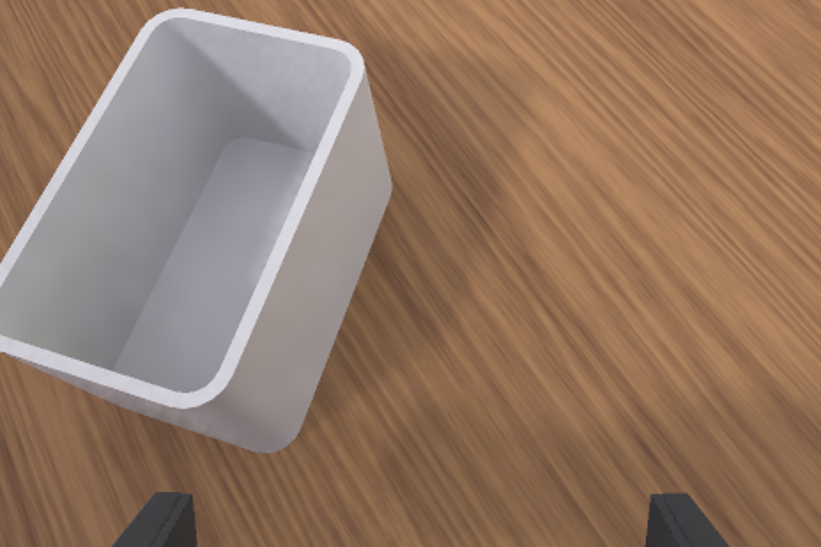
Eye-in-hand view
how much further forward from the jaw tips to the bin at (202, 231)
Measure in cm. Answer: 9 cm.
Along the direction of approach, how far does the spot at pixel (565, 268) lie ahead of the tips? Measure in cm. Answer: 8 cm.
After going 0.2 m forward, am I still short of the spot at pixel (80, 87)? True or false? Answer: False.
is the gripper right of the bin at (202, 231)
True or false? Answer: True.
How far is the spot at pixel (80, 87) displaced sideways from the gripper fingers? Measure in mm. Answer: 119 mm to the left.
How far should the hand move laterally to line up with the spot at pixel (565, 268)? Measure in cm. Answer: 4 cm to the right.
